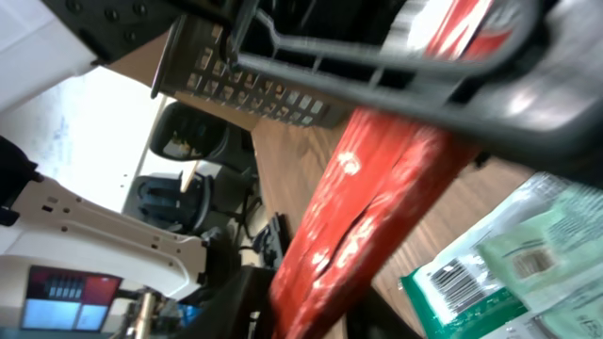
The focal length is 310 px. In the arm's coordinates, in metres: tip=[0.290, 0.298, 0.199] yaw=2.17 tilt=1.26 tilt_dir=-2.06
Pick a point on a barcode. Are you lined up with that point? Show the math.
Barcode: at (455, 283)
Spot straight below the gripper: (550, 324)
Gap right in the picture ≈ -0.060 m
Gap up in the picture ≈ 0.036 m
Picture right, in the arm's axes = (cos(yaw), sin(yaw)) = (cos(2.17), sin(2.17)) = (-0.564, 0.826)
Picture up, in the arm's axes = (-sin(yaw), cos(yaw)) = (-0.826, -0.564)
Move = gap right · picture right + gap up · picture up = -0.060 · (-0.564, 0.826) + 0.036 · (-0.826, -0.564) = (0.004, -0.070) m
Goal = tip + move = (0.290, 0.298) + (0.004, -0.070) = (0.294, 0.228) m
Length of the move = √(0.004² + (-0.070)²) = 0.070 m
Lined up (within 0.02 m)? 0.070 ≥ 0.02, so no
